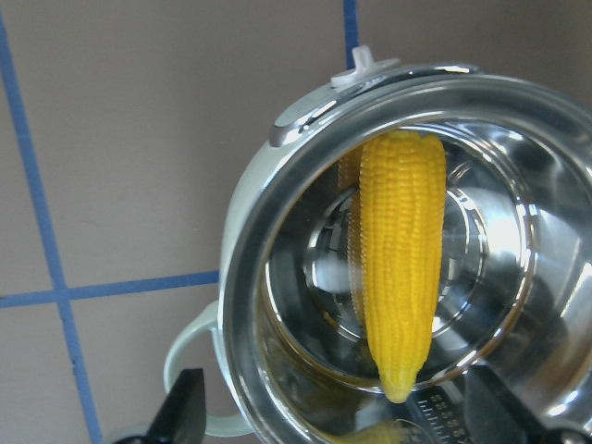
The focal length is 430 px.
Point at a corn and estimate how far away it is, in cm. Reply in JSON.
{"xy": [403, 164], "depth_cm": 23.6}
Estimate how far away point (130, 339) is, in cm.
34.3
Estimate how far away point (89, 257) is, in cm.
32.4
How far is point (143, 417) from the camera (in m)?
0.36
